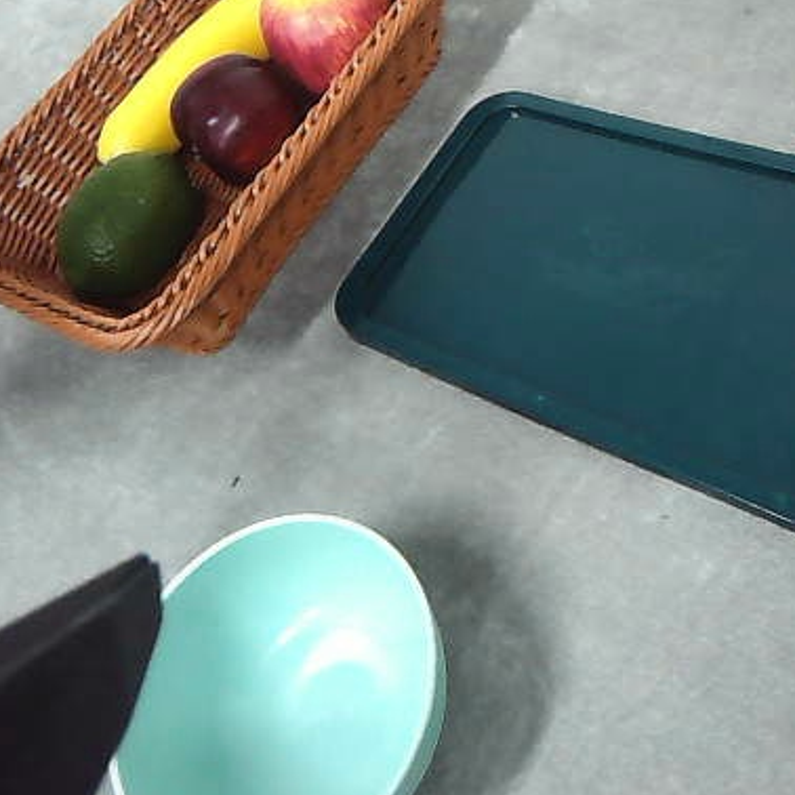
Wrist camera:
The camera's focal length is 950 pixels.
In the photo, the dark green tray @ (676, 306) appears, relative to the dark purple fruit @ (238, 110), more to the right.
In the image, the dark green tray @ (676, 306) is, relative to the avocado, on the right.
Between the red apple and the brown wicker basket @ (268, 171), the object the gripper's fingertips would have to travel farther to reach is the red apple.
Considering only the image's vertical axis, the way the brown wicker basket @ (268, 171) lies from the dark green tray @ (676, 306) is up.
